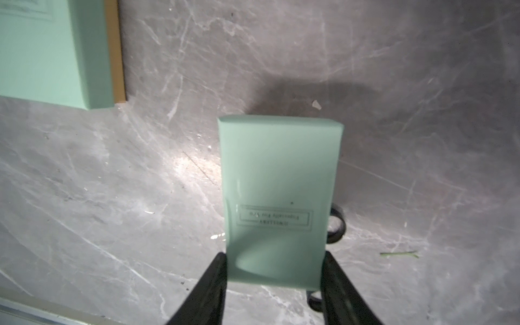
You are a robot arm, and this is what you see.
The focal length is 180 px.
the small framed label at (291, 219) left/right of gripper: right
